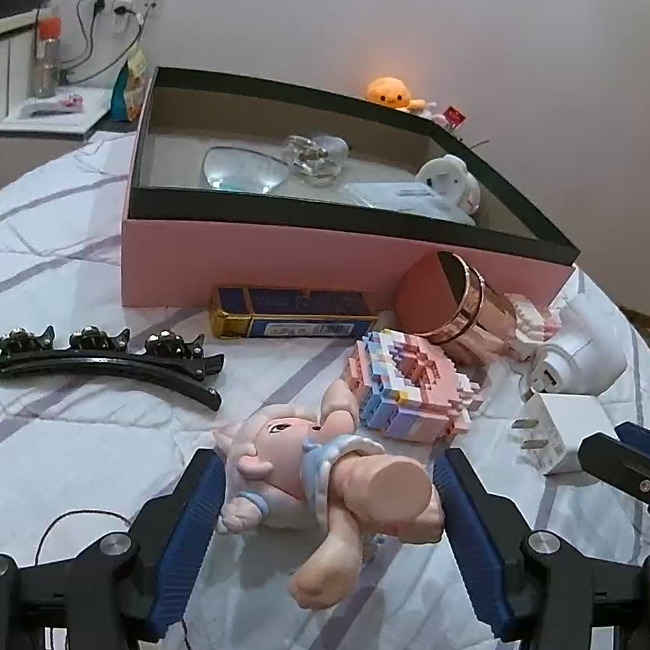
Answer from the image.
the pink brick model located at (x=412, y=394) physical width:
6cm
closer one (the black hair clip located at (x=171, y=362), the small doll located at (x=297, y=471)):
the small doll
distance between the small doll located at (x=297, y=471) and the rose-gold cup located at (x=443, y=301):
13cm
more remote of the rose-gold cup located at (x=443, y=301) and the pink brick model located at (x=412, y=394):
the rose-gold cup
